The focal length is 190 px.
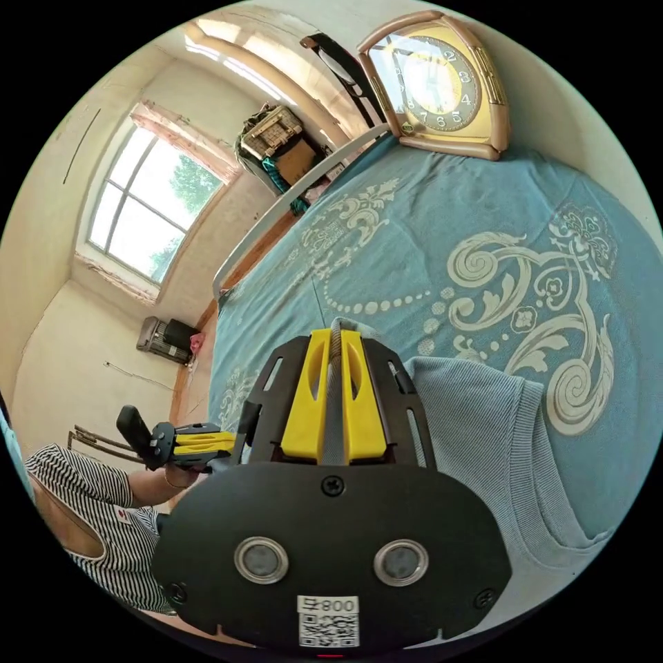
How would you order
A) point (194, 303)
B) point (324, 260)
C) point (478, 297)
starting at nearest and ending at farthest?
point (478, 297) < point (324, 260) < point (194, 303)

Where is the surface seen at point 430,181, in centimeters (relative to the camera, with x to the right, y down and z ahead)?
(22.0, -36.1, 33.0)

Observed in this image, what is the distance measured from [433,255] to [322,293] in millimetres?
230

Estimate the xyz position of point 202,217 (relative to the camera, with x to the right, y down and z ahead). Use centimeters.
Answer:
(-216.2, -196.7, 235.2)

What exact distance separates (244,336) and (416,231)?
533 mm

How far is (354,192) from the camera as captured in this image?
20.02 inches

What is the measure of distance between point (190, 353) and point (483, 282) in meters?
4.925

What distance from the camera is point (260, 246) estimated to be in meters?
3.057

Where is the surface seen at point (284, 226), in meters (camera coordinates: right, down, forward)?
(-0.853, -1.843, 2.845)

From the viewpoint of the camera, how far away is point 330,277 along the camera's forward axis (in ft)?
1.342

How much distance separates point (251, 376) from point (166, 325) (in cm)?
477.9

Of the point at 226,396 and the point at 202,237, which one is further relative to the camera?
the point at 202,237

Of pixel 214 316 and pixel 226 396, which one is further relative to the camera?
pixel 214 316

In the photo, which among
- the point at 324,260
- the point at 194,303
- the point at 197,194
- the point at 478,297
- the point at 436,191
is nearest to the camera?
the point at 478,297

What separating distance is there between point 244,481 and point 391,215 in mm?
472

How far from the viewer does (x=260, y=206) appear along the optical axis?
8.231ft

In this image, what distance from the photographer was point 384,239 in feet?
1.157

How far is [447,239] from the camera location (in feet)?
0.856

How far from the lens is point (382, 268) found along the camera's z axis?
327mm

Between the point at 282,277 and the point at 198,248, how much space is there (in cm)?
343.1

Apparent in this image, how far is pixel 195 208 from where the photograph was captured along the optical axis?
2.287 meters

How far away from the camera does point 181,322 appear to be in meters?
3.657

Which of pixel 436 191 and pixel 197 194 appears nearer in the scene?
pixel 436 191
